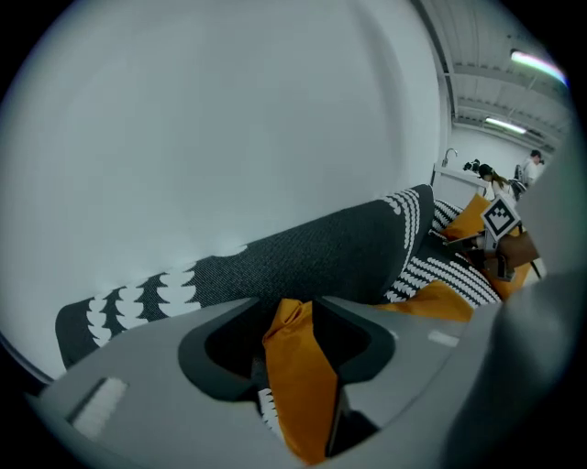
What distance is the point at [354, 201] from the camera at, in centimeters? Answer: 29.2 centimeters
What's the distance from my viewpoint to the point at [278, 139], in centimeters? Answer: 16.1 centimeters
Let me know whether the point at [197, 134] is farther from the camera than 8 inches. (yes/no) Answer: no
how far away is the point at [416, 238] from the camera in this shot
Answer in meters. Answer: 0.448 meters
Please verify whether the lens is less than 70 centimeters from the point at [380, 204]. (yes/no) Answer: yes
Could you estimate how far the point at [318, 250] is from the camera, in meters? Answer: 0.196 meters
